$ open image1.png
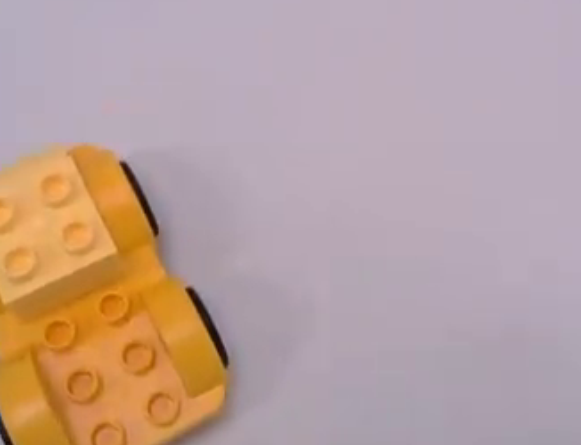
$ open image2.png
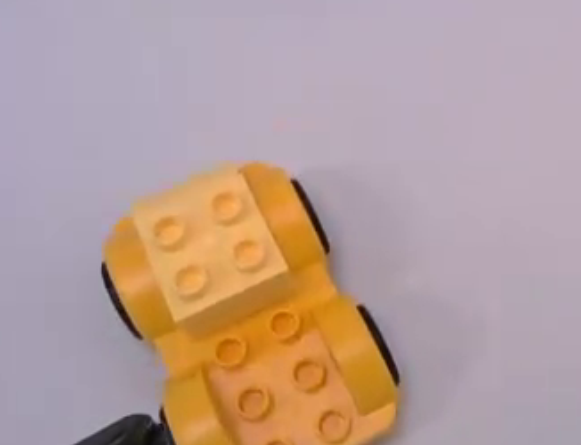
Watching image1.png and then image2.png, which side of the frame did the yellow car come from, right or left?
left
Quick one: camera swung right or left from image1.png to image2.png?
left
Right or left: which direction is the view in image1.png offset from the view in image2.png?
right
